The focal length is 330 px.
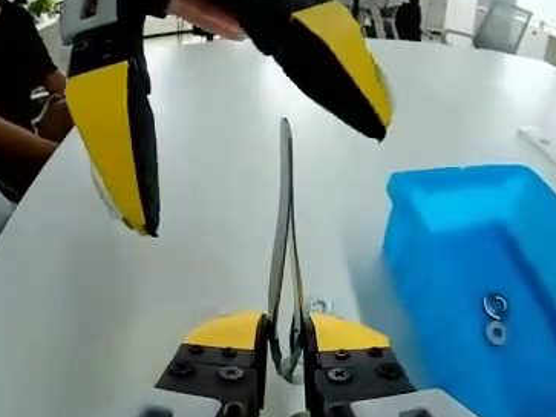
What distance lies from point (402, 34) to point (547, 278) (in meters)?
2.42

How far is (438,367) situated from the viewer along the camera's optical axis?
12.9 centimetres

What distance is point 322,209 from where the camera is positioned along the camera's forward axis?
0.23m

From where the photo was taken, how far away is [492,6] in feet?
5.36

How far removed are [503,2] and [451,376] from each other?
8.488 feet

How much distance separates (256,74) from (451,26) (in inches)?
162.61

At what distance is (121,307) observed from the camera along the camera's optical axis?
171mm

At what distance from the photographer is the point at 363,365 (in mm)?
78

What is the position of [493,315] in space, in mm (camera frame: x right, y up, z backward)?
(126, -67, -153)

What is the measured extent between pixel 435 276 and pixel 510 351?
79 millimetres

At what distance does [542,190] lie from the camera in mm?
167

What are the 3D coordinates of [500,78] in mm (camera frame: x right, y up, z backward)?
(438, 241, -488)

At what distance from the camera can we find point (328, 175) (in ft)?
0.87

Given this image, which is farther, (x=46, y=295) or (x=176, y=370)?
(x=46, y=295)

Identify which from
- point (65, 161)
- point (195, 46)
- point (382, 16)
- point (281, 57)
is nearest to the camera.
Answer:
point (281, 57)

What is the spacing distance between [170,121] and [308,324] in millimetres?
306

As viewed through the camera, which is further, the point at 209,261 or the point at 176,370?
the point at 209,261

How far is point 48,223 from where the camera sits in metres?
0.22

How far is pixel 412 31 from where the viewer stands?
2014 millimetres

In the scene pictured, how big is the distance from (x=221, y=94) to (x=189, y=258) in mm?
270

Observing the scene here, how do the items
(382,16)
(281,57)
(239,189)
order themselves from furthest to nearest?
1. (382,16)
2. (239,189)
3. (281,57)

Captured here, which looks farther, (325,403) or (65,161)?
(65,161)

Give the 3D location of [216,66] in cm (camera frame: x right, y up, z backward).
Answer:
(-10.4, 23.3, -49.5)
